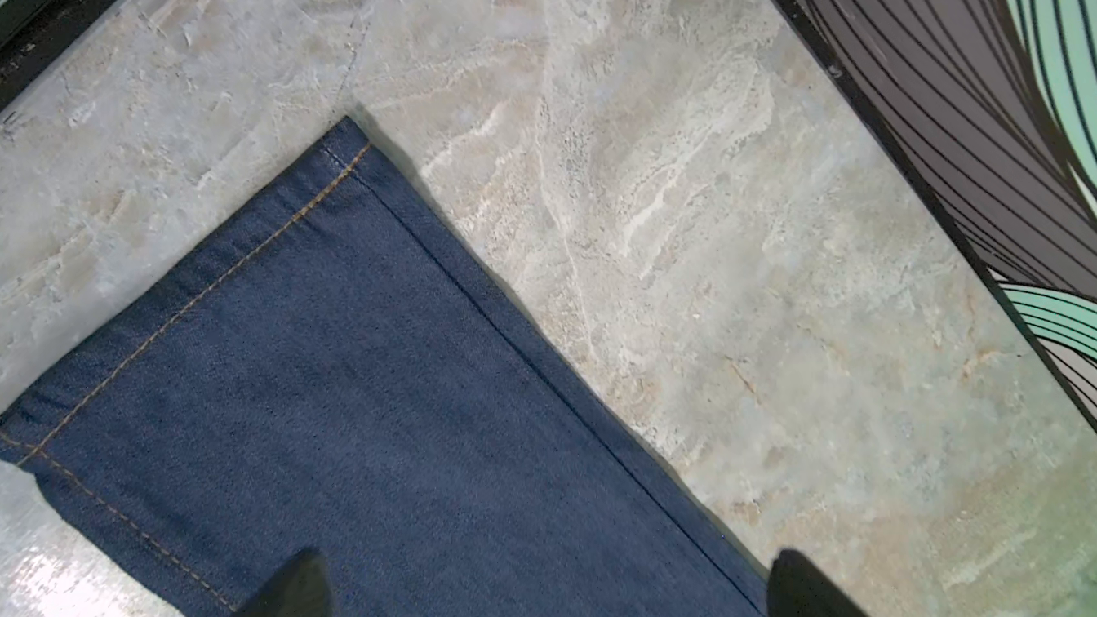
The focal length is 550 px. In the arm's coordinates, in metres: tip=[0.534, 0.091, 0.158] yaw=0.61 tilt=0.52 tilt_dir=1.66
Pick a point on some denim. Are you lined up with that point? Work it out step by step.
Denim: at (321, 394)
Going straight down, the gripper lands at: (446, 383)
Offset right in the picture ≈ -0.049 m
Offset up in the picture ≈ -0.001 m
Picture right, in the arm's axes = (cos(yaw), sin(yaw)) = (cos(0.61), sin(0.61)) = (0.820, 0.573)
Picture up, in the arm's axes = (-sin(yaw), cos(yaw)) = (-0.573, 0.820)
Move = offset right × picture right + offset up × picture up = -0.049 × (0.820, 0.573) + (-0.001) × (-0.573, 0.820) = (-0.040, -0.029) m
Goal = tip + move = (0.534, 0.091) + (-0.040, -0.029) = (0.494, 0.062) m
Length of the move = √((-0.040)² + (-0.029)²) = 0.049 m
Lined up (within 0.02 m)? 0.049 ≥ 0.02, so no
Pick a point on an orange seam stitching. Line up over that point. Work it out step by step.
Orange seam stitching: at (348, 170)
Going straight down, the gripper lands at: (446, 383)
Offset right in the picture ≈ -0.038 m
Offset up in the picture ≈ 0.082 m
Picture right, in the arm's axes = (cos(yaw), sin(yaw)) = (cos(0.61), sin(0.61)) = (0.820, 0.573)
Picture up, in the arm's axes = (-sin(yaw), cos(yaw)) = (-0.573, 0.820)
Move = offset right × picture right + offset up × picture up = -0.038 × (0.820, 0.573) + 0.082 × (-0.573, 0.820) = (-0.078, 0.045) m
Goal = tip + move = (0.534, 0.091) + (-0.078, 0.045) = (0.456, 0.136) m
Length of the move = √((-0.078)² + 0.045²) = 0.090 m
Lined up to begin with (within 0.02 m)? 0.090 ≥ 0.02, so no
